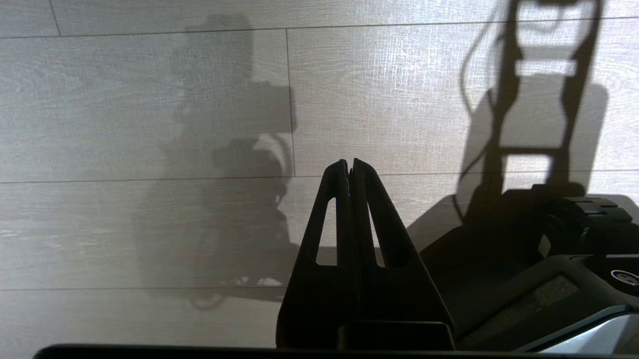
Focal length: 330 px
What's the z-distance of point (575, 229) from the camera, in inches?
Somewhere near 15.3 inches.
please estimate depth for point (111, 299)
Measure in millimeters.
560 millimeters or so.
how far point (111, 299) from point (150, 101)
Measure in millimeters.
I'd say 366 millimeters.
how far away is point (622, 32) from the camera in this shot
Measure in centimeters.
Depth: 39.0 centimeters.
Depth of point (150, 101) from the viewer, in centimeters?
That's 43.0 centimeters.
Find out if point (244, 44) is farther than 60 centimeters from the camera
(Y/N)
N
